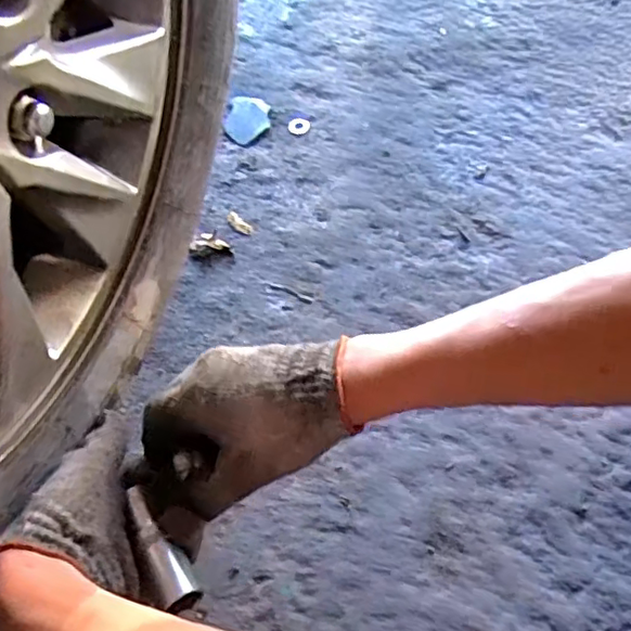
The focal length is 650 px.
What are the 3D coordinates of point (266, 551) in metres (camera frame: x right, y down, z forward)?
(-0.042, 0.199, 0.551)

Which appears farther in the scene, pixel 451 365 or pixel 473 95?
pixel 473 95

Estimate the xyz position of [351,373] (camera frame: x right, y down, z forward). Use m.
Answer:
(0.021, 0.033, 0.374)

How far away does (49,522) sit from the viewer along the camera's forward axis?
354 mm

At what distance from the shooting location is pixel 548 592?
1.743 feet

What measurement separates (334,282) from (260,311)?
8.3 cm

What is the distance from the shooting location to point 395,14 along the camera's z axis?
90.0 centimetres

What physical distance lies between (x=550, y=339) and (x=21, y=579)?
0.294 meters

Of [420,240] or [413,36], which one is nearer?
[420,240]

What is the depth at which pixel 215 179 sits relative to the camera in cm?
76.4

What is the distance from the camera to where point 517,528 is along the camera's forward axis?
1.830 feet

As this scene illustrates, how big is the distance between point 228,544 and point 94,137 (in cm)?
34.2

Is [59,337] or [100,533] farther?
[59,337]

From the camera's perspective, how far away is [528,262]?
68.5cm

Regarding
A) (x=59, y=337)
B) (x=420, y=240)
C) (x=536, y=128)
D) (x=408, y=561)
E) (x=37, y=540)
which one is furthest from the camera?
(x=536, y=128)

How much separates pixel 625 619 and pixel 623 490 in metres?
0.105

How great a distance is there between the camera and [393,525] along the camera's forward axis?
0.560 meters

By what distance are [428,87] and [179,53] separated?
18.50 inches

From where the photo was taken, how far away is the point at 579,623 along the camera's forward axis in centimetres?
52.1

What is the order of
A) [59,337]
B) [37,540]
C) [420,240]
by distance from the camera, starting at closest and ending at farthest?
[37,540] → [59,337] → [420,240]

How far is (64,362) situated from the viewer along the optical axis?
418 mm

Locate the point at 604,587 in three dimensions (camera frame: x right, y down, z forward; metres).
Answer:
(0.236, 0.221, 0.532)

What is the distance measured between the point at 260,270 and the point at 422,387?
35.5cm
